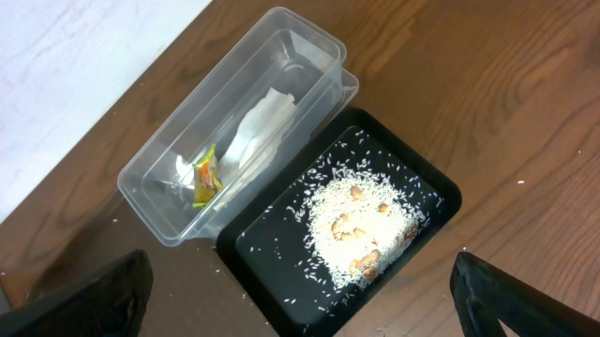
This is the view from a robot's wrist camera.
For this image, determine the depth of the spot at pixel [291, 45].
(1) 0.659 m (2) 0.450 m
2
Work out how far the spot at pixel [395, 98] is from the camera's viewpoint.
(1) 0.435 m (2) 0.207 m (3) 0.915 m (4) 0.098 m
1
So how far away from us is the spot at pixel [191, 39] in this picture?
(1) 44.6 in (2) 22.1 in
2
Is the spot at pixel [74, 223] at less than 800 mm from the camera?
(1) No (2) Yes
2
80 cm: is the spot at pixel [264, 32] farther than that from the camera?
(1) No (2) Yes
1
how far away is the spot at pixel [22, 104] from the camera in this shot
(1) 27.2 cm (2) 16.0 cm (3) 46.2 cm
3
